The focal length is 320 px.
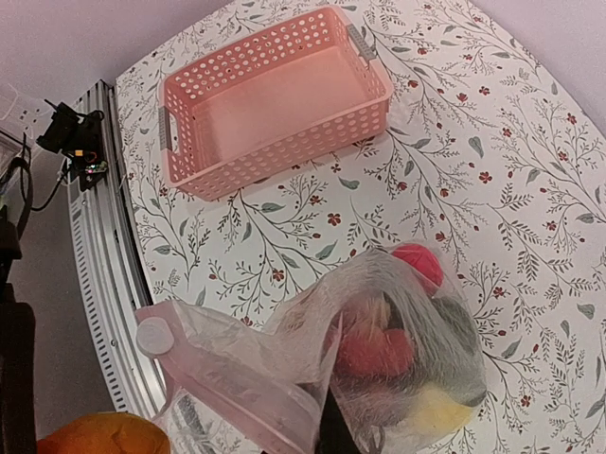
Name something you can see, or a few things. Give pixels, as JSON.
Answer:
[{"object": "round slider", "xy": [154, 336]}, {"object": "bag", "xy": [417, 350]}]

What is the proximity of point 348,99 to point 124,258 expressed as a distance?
1.375 ft

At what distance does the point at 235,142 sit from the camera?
460mm

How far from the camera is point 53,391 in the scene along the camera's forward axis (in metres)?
0.422

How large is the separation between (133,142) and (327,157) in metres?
0.369

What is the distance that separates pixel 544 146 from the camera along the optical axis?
34.7 cm

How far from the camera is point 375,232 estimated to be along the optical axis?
0.375 meters

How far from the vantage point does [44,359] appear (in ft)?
1.464

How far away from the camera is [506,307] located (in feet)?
1.022

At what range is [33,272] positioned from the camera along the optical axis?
1.681 feet

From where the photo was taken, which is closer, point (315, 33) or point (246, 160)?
point (246, 160)

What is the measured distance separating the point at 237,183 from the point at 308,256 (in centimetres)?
13.4

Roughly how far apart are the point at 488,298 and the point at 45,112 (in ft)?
2.290

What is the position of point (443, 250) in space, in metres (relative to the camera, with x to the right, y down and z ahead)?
(0.161, 0.029, 0.349)

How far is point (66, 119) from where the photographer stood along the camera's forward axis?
44.4 cm

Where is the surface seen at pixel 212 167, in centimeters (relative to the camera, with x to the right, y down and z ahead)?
(-10.6, -6.6, 35.8)

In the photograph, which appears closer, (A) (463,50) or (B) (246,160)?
(B) (246,160)
